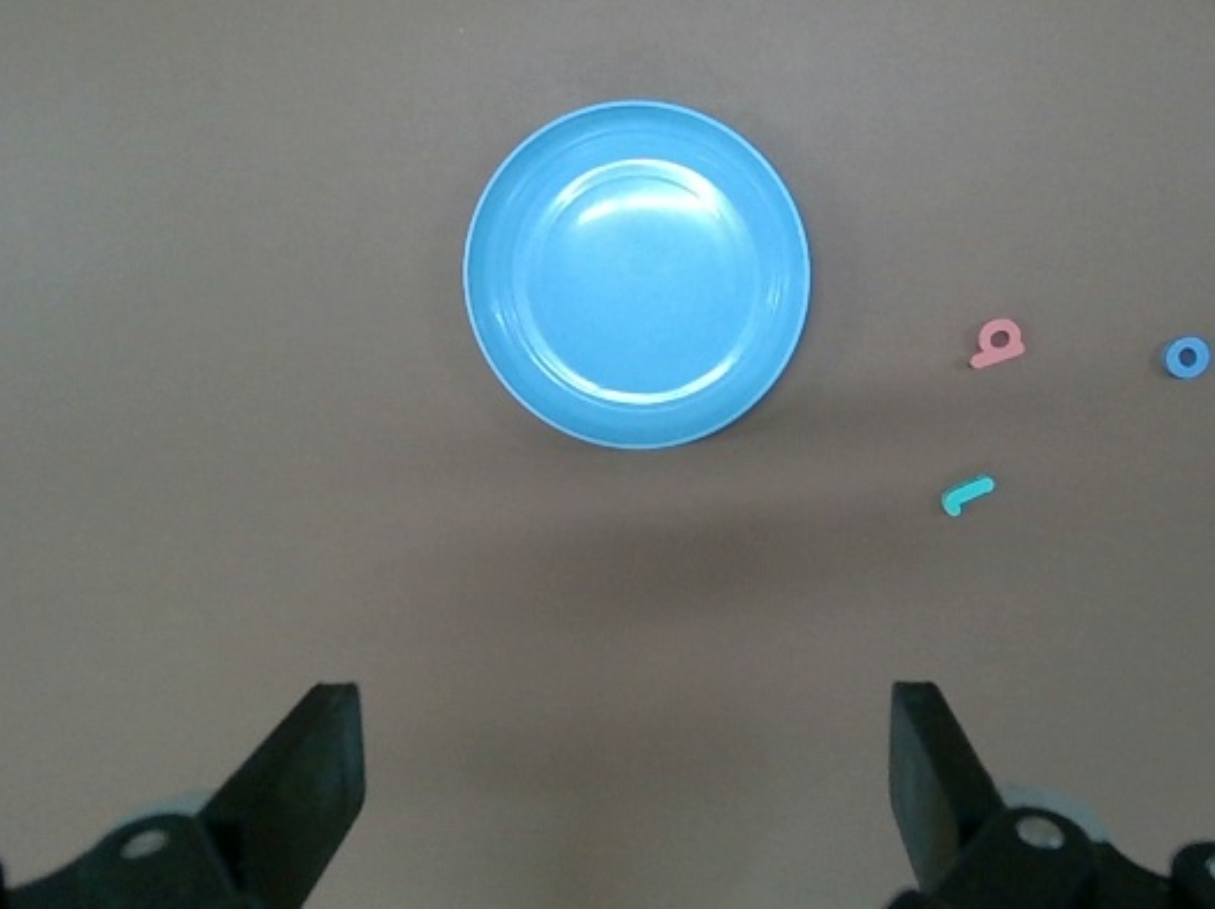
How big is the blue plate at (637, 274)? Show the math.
Actual span ≈ 19.9 cm
Opposite edges: (637, 102), (637, 449)
Span in the image = 449 - 102 = 347 px
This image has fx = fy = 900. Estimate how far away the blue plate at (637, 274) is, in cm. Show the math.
Distance = focal length · actual span / span in the image = 900 · 19.9 / 347 = 51.6 cm
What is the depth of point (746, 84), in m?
0.516
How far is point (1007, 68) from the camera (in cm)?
51.0
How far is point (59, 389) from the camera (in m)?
0.558
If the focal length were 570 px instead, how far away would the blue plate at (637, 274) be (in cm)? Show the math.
Distance = focal length · actual span / span in the image = 570 · 19.9 / 347 = 32.7 cm
